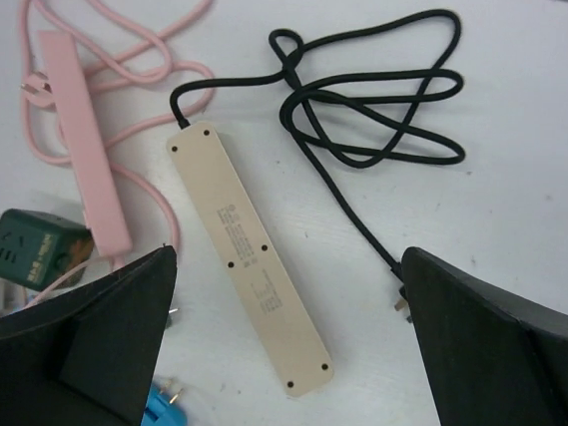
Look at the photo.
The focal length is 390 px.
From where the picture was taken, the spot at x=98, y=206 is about 12.9 inches away.
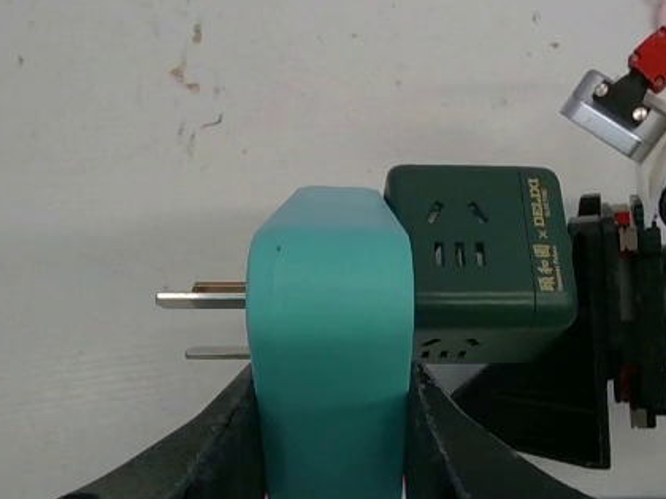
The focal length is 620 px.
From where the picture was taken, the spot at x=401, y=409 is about 4.9 inches away.
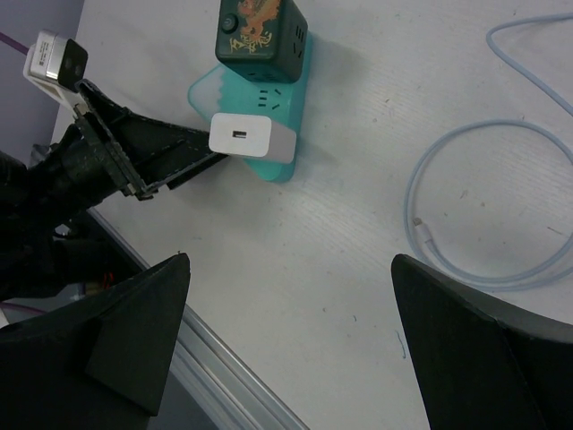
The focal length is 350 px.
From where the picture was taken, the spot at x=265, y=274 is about 14.7 inches away.
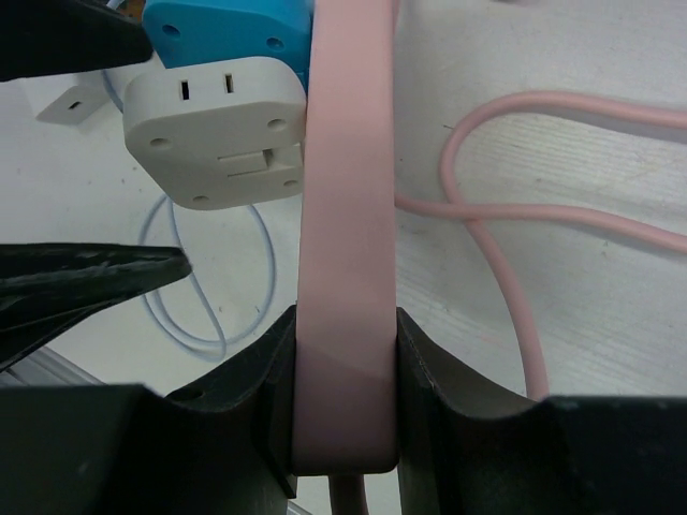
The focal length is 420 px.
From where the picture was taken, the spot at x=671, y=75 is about 7.3 inches away.
